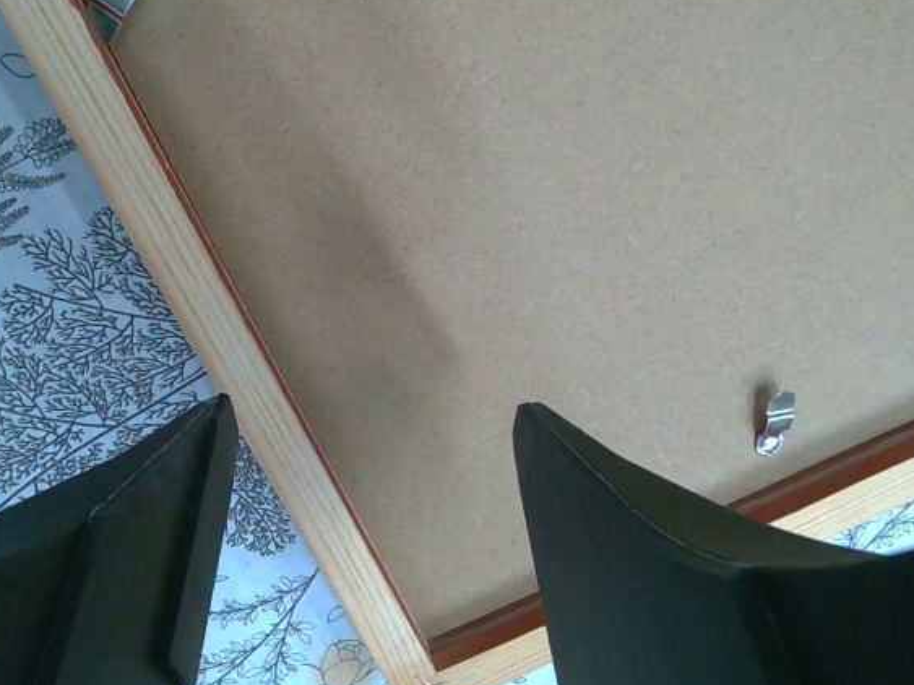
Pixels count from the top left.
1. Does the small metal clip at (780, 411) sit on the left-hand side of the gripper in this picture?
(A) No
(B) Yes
A
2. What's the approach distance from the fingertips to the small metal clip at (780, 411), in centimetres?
2.6 centimetres.
